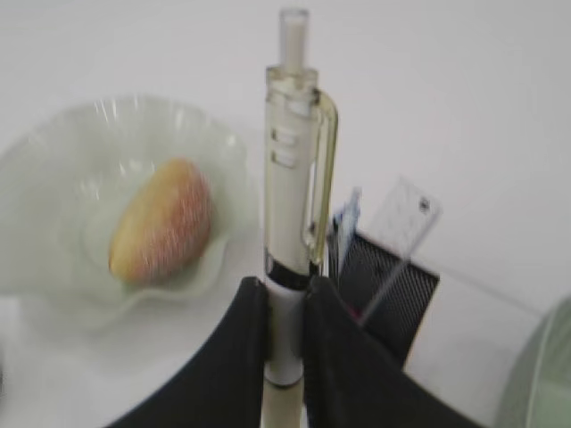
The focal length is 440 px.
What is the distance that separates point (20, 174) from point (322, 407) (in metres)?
0.379

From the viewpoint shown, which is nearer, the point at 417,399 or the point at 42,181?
the point at 417,399

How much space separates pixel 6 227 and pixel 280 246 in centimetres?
32.9

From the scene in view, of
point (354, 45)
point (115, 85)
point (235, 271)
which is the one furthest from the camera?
point (354, 45)

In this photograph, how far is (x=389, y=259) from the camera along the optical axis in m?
0.268

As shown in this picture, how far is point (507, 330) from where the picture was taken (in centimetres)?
35.4

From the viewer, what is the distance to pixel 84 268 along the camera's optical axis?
14.50 inches

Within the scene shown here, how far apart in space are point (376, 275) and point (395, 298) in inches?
0.70

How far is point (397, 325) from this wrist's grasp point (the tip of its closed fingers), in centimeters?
17.3

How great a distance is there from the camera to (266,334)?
0.101 metres

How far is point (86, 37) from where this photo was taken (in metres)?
0.572

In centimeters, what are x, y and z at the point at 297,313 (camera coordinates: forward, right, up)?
(10.9, 0.3, -2.9)

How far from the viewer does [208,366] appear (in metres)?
0.076

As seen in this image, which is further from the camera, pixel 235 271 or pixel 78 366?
pixel 235 271

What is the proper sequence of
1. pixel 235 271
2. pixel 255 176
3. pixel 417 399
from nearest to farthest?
1. pixel 417 399
2. pixel 235 271
3. pixel 255 176

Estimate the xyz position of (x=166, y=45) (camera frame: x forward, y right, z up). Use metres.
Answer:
(0.569, -0.156, 0.197)

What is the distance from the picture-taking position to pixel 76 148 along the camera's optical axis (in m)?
0.408

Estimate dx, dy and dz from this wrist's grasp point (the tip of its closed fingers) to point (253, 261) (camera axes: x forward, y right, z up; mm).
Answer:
(262, -28, -31)

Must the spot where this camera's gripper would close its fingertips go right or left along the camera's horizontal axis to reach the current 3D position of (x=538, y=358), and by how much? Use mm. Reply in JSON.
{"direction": "right", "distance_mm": 140}

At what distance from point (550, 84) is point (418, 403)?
1.982 ft

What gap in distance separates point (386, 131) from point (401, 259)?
0.255 metres

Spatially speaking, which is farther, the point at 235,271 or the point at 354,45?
the point at 354,45

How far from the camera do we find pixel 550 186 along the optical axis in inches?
17.71

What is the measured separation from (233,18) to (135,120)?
0.266 m

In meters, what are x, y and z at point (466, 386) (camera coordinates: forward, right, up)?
(0.325, 0.132, -0.140)

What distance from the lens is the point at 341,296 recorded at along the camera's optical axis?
11.17 inches

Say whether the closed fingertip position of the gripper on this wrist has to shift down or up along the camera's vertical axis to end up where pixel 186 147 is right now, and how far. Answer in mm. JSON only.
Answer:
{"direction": "up", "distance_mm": 73}
